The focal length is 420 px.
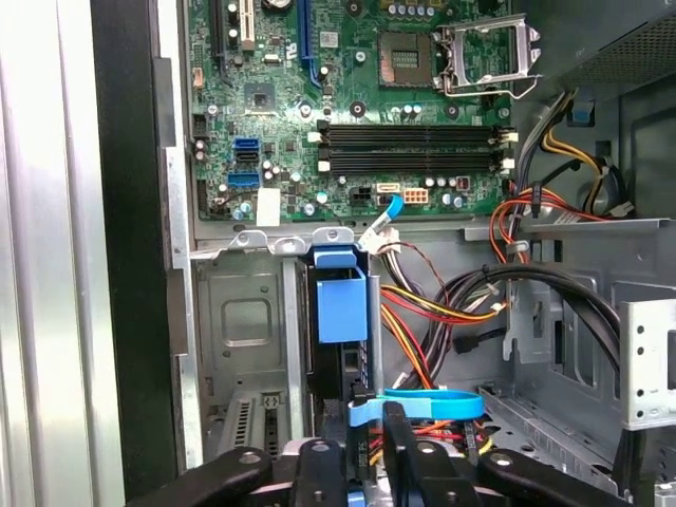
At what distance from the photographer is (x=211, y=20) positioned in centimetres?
29.1

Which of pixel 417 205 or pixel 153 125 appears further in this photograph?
pixel 417 205

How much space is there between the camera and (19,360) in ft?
0.99

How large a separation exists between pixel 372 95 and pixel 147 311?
0.24 meters

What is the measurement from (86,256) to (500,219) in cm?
31.1

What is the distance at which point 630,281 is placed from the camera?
0.23 m

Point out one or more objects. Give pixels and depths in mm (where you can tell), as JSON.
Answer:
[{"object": "disk", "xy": [340, 306], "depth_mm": 174}, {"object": "bundled cables", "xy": [444, 316]}]

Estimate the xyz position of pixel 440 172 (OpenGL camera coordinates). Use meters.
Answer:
(0.079, 0.066, -0.320)

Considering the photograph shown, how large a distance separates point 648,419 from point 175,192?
0.761 ft

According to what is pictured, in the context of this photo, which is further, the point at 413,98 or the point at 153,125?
the point at 413,98

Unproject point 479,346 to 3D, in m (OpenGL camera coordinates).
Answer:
(0.119, -0.074, -0.351)

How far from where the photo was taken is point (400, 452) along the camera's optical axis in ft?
0.37

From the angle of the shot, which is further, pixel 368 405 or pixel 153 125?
pixel 368 405

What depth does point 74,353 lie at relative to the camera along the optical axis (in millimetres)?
307

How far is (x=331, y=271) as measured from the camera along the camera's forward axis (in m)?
0.17

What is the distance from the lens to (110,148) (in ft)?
0.47

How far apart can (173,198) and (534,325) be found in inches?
10.10

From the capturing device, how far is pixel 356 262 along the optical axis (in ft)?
0.59
